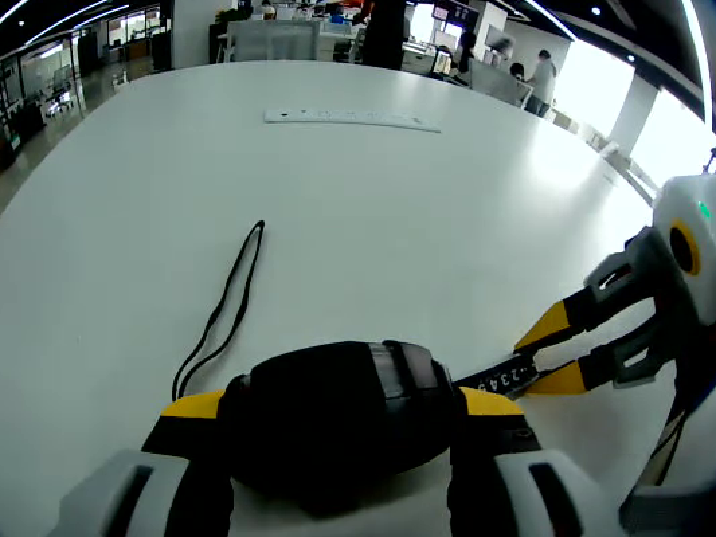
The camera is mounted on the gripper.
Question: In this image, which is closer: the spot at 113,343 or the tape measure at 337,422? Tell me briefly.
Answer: The tape measure at 337,422 is nearer the lens.

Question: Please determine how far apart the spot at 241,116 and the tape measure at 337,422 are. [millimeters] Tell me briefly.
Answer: Roughly 424 mm in a straight line.

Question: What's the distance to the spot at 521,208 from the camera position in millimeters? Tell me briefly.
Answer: It's about 322 mm away.

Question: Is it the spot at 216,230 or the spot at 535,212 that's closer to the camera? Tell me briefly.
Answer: The spot at 216,230, by the look of it.

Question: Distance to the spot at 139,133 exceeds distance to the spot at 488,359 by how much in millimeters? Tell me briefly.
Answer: Around 121 mm, I think.

